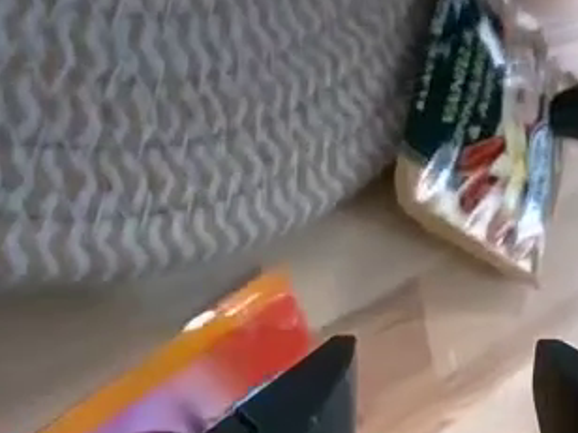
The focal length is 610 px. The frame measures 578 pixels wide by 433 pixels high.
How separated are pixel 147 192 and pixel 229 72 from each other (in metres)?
0.02

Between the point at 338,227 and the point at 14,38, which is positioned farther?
the point at 338,227

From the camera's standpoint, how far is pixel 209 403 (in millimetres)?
110

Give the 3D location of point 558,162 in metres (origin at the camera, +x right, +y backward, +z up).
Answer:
(0.077, -0.166, 0.016)

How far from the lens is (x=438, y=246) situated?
5.75 inches

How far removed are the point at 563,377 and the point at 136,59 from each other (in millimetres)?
80

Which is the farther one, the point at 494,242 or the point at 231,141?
the point at 494,242

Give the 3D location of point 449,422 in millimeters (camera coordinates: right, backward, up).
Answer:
(42, -153, -55)

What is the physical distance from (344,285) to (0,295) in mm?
64

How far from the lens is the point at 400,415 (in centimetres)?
14.3

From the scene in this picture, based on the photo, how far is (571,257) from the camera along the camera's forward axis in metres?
0.18

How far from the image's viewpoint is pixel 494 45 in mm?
138

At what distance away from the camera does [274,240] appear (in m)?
0.12

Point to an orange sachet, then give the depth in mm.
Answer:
(173, 418), 106 mm

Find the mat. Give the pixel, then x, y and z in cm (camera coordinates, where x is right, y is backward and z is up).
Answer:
(79, 90), at (-2.9, -9.4, 1.8)

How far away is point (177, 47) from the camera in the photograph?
101 millimetres

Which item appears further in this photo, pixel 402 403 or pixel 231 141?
pixel 402 403

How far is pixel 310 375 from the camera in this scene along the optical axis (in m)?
0.09
